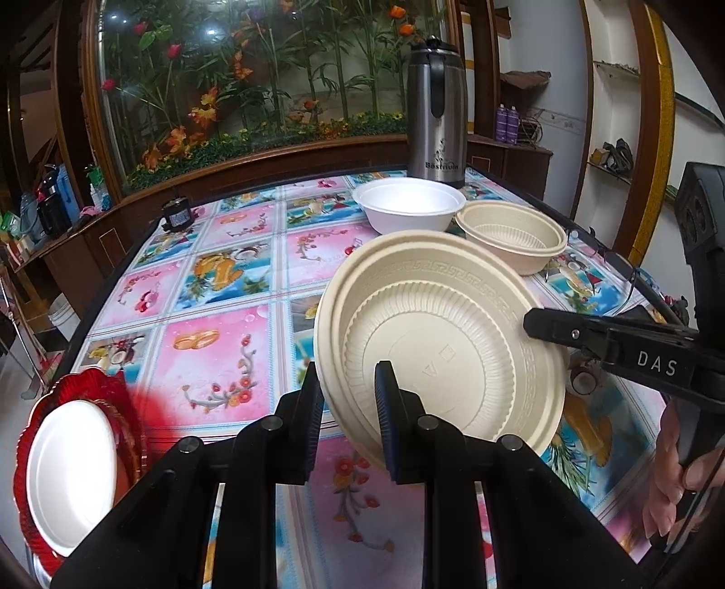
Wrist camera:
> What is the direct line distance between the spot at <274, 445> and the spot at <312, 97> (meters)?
1.39 meters
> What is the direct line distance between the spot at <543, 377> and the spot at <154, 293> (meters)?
0.43 meters
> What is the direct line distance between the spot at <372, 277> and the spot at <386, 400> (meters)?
0.08 meters
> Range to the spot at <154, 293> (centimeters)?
32 centimeters
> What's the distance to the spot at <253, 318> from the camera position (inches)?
10 inches
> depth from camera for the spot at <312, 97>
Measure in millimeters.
1054 millimeters
